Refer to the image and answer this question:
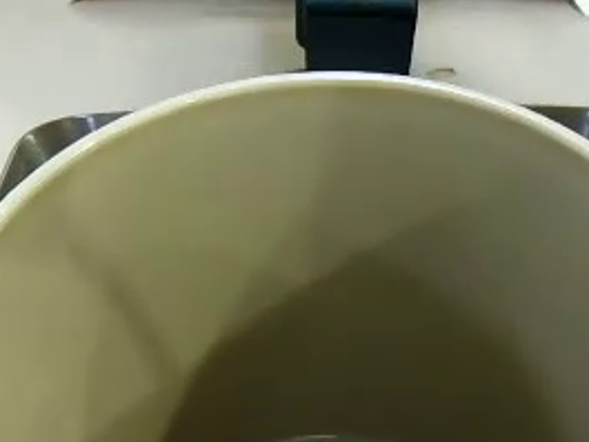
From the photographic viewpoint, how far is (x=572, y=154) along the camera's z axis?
0.359ft

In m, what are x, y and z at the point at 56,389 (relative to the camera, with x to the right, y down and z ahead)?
(-0.035, 0.024, 0.113)

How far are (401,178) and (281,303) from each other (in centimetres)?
3.2

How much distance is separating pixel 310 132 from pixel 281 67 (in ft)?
1.020

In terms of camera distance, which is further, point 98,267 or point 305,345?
point 305,345

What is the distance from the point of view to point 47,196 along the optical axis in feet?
0.355

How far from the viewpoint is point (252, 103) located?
12.3 centimetres

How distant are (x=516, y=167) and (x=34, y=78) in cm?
37.6

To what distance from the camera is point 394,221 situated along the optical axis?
13.3cm

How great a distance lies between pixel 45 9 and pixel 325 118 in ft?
1.425

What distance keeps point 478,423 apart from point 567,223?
0.049 meters

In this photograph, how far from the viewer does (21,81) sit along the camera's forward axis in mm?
438

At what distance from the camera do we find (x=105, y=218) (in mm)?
118

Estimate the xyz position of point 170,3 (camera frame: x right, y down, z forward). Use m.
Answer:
(-0.078, -0.139, 0.497)

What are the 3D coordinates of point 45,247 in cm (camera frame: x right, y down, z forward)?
(-3.5, 0.3, 10.9)

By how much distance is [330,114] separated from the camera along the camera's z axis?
0.411ft

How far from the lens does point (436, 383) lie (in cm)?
14.7

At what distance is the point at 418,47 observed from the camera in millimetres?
442

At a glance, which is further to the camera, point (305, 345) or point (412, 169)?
point (305, 345)
